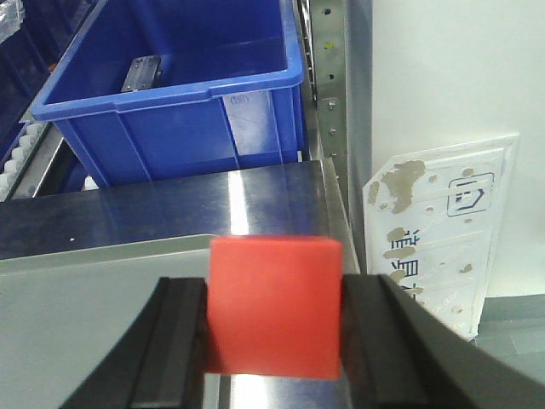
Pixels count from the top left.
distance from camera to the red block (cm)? ~10.3 cm
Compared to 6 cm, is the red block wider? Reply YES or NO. NO
